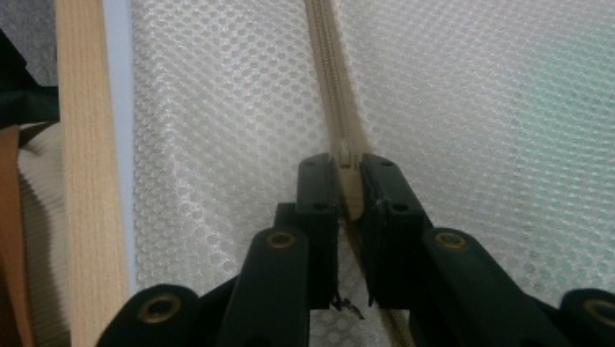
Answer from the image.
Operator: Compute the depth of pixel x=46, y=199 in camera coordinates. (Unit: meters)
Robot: 0.172
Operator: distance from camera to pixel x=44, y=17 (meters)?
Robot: 0.805
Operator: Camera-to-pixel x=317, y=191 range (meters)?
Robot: 0.084
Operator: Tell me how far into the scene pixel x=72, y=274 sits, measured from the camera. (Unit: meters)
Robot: 0.128
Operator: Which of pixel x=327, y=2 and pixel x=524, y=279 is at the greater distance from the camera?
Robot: pixel x=327, y=2
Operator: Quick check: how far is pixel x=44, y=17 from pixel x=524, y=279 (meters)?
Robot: 1.043
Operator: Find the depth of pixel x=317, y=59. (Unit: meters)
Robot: 0.135
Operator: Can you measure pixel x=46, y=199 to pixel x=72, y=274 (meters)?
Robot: 0.065
